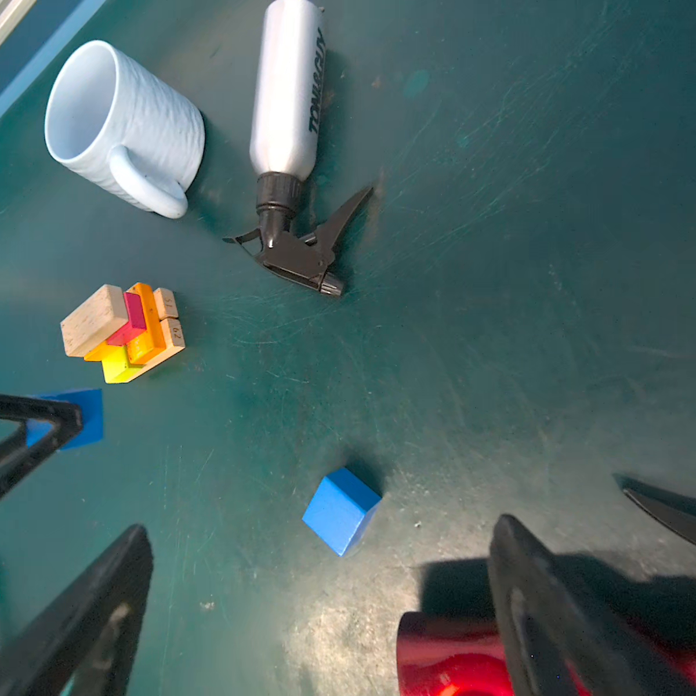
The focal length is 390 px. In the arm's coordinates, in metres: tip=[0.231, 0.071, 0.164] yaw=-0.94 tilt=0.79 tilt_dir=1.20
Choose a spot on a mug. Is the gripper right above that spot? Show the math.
Mug: pixel (122, 126)
Spot straight below the gripper: (430, 453)
Gap right in the image ≈ -0.190 m
Gap up in the image ≈ 0.211 m
Image right, in the arm's axes = (cos(yaw), sin(yaw)) = (cos(-0.94), sin(-0.94)) = (0.590, -0.808)
Image up, in the arm's axes = (-sin(yaw), cos(yaw)) = (0.808, 0.590)
Move = gap right × image right + gap up × image up = -0.190 × (0.590, -0.808) + 0.211 × (0.808, 0.590) = (0.058, 0.278) m
New position = tip + move = (0.231, 0.071) + (0.058, 0.278) = (0.289, 0.349) m
Distance to move = √(0.058² + 0.278²) = 0.284 m
Lined up (within 0.02 m)? 0.284 ≥ 0.02, so no
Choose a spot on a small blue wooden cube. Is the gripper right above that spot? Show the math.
Small blue wooden cube: pixel (343, 506)
Spot straight below the gripper: (430, 453)
Gap right in the image ≈ -0.043 m
Gap up in the image ≈ -0.025 m
Image right, in the arm's axes = (cos(yaw), sin(yaw)) = (cos(-0.94), sin(-0.94)) = (0.590, -0.808)
Image up, in the arm's axes = (-sin(yaw), cos(yaw)) = (0.808, 0.590)
Move = gap right × image right + gap up × image up = -0.043 × (0.590, -0.808) + (-0.025) × (0.808, 0.590) = (-0.046, 0.020) m
New position = tip + move = (0.231, 0.071) + (-0.046, 0.020) = (0.185, 0.091) m
Distance to move = √((-0.046)² + 0.020²) = 0.050 m
Lined up (within 0.02 m)? 0.050 ≥ 0.02, so no
